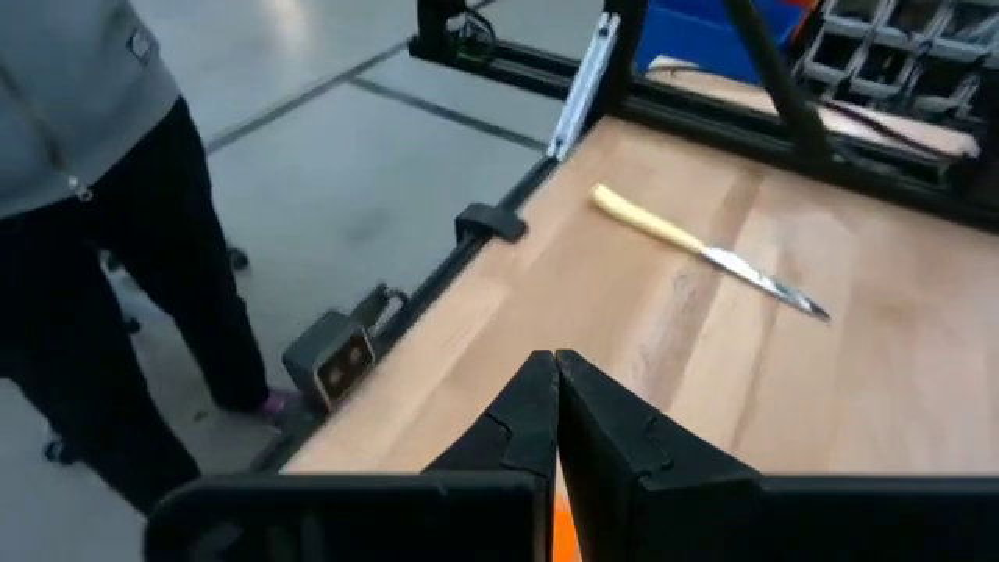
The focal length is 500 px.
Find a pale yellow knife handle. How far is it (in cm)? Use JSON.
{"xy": [618, 208], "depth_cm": 45.1}
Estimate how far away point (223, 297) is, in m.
0.947
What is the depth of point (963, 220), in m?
0.455
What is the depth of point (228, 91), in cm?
226.7
